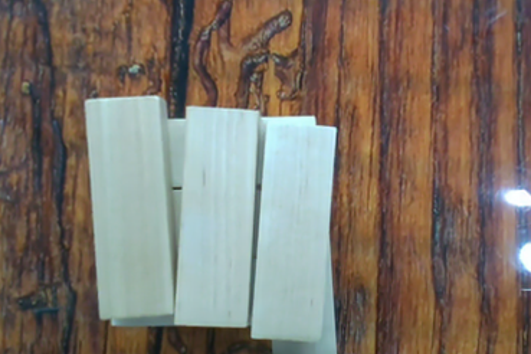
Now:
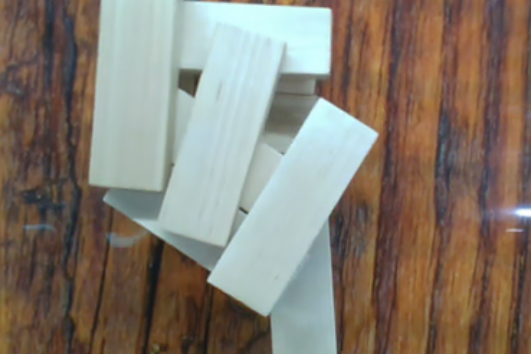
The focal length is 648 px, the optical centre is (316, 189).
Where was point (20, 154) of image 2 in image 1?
[14, 260]
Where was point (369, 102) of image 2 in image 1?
[361, 185]
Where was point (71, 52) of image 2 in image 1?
[60, 154]
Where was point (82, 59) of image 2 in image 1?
[72, 161]
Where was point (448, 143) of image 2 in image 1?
[443, 220]
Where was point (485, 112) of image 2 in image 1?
[478, 188]
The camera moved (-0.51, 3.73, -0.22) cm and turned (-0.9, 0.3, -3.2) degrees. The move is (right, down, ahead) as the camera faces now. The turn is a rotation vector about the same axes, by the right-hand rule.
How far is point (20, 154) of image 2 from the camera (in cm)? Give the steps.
Match in image 1: (14, 260)
Lens distortion: small
Corrected for the turn = (14, 260) rotated by (0.9, -0.3, 3.2) degrees = (7, 233)
Parallax in y = 233 - 154 = 79 px
Pixels from centre = 233 - 189 = 44 px
Depth = (focal length · move down - pixels from centre · move ahead) / parallax = (648 · 3.73 - 44 · (-0.22)) / 79 = (2417.04 - (-9.68)) / 79 = 2426.72 / 79 = 30.7 cm
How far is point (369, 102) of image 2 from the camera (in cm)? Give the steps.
Match in image 1: (361, 185)
Lens distortion: small
Corrected for the turn = (361, 185) rotated by (0.9, -0.3, 3.2) degrees = (358, 177)
Parallax in y = 177 - 102 = 75 px
Pixels from centre = 177 - 189 = -12 px
Depth = (focal length · move down - pixels from centre · move ahead) / parallax = (648 · 3.73 - (-12) · (-0.22)) / 75 = (2417.04 - 2.64) / 75 = 2414.4 / 75 = 32.2 cm
